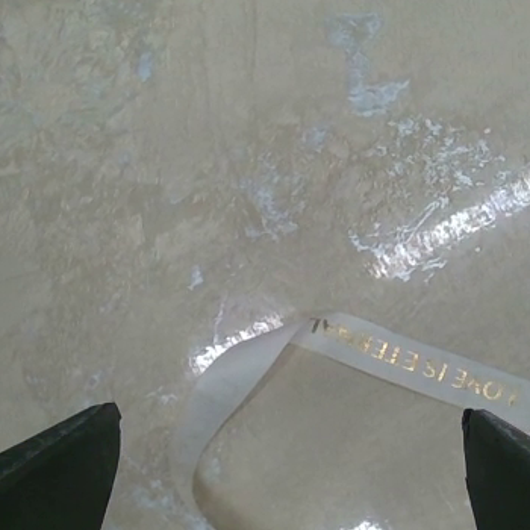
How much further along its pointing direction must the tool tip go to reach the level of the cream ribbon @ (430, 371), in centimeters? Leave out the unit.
10.5
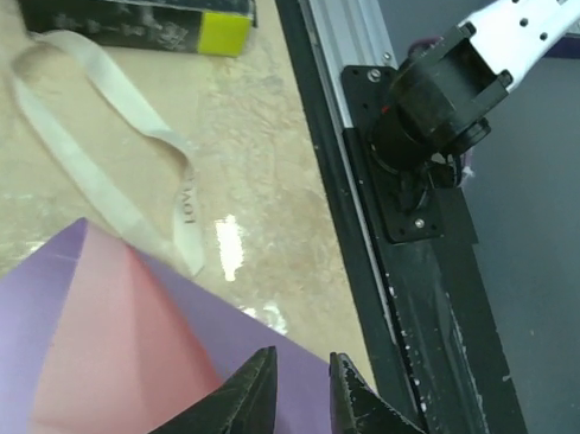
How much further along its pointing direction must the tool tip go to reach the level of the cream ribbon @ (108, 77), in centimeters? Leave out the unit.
30.9
